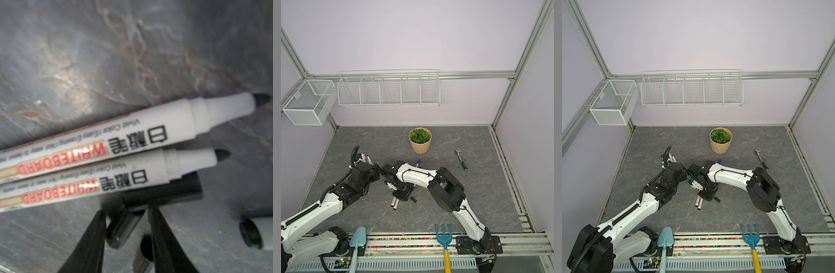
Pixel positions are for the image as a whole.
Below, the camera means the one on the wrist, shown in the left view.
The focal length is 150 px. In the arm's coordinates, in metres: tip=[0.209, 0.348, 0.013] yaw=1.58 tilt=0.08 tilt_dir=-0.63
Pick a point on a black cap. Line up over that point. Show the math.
Black cap: at (122, 227)
Spot straight below the gripper: (126, 219)
Gap right in the image ≈ -0.002 m
Gap up in the image ≈ 0.005 m, after correcting for the viewing angle (in raw pixels, the point is below the landing spot)
Image right, in the arm's axes = (cos(yaw), sin(yaw)) = (cos(1.58), sin(1.58)) = (-0.009, 1.000)
Image up, in the arm's axes = (-sin(yaw), cos(yaw)) = (-1.000, -0.009)
Move = gap right × image right + gap up × image up = -0.002 × (-0.009, 1.000) + 0.005 × (-1.000, -0.009) = (-0.005, -0.002) m
Target = tip + move = (0.209, 0.348) + (-0.005, -0.002) = (0.204, 0.346) m
Length of the move = √((-0.005)² + (-0.002)²) = 0.005 m
Lined up already (within 0.02 m)? 0.005 < 0.02, so yes
